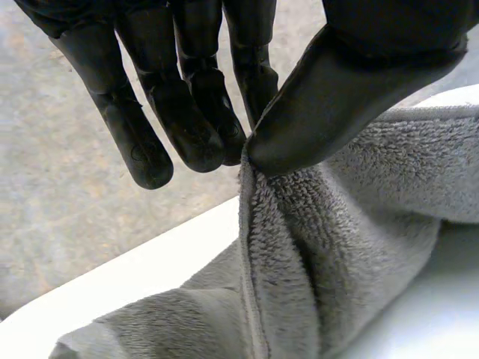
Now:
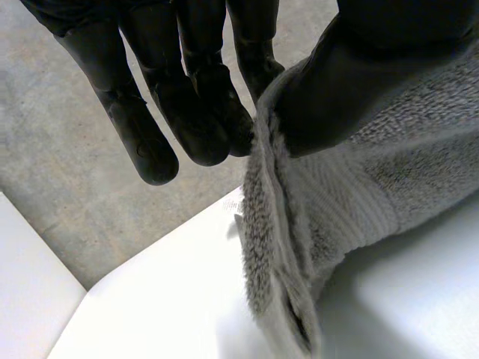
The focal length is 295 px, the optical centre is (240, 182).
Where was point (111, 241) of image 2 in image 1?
[38, 270]
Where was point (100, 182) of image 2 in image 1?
[36, 210]
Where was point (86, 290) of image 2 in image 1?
[0, 319]
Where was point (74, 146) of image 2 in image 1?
[13, 173]
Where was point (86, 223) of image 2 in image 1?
[13, 249]
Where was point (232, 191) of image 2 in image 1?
[168, 232]
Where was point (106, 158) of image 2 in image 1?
[46, 187]
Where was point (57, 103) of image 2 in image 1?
[2, 129]
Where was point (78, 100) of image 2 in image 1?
[25, 129]
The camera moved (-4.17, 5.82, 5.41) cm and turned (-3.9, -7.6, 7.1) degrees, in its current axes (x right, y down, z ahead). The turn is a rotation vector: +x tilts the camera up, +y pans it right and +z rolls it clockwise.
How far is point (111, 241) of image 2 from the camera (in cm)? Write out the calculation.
In image 1: (38, 270)
Lens distortion: small
Without the rotation = (38, 270) rotated by (3.9, 7.6, -7.1) degrees = (104, 263)
Disparity in y = 263 - 241 = 22 px
Pixels from centre = 263 - 182 = 81 px
Depth = (focal length * move down - pixels from centre * move ahead) / disparity = (295 * 5.82 - 81 * 5.41) / 22 = (1716.9 - 438.21) / 22 = 1278.69 / 22 = 58.1 cm
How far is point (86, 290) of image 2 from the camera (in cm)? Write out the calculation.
In image 1: (0, 319)
Lens distortion: small
Without the rotation = (0, 319) rotated by (3.9, 7.6, -7.1) degrees = (79, 308)
Disparity in y = 308 - 290 = 18 px
Pixels from centre = 308 - 182 = 126 px
Depth = (focal length * move down - pixels from centre * move ahead) / disparity = (295 * 5.82 - 126 * 5.41) / 18 = (1716.9 - 681.66) / 18 = 1035.24 / 18 = 57.5 cm
